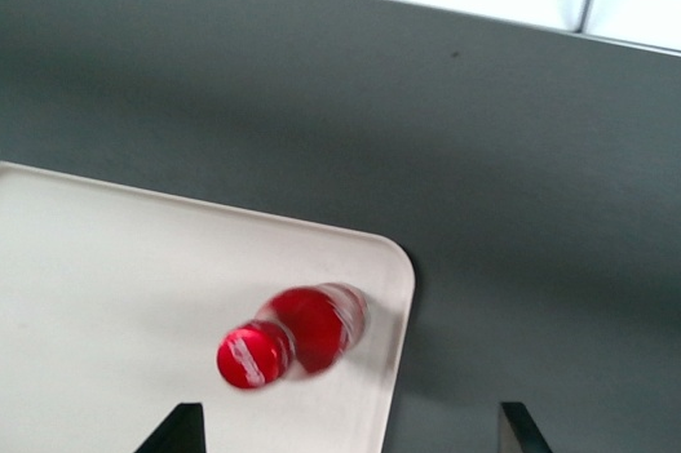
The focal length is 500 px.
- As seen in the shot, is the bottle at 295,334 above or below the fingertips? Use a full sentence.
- In the shot, the bottle at 295,334 is above the fingertips.
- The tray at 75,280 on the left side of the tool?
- Yes.
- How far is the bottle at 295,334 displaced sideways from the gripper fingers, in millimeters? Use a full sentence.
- Taken left-right from the claw, the bottle at 295,334 is located 33mm left.
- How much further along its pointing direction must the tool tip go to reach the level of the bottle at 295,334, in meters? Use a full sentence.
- Along the tool axis, the bottle at 295,334 sits beyond the tool tip by 0.102m.
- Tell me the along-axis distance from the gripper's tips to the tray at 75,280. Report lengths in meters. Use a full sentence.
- Projected onto the approach axis, the distance from the fingertips to the tray at 75,280 comes to 0.262m.
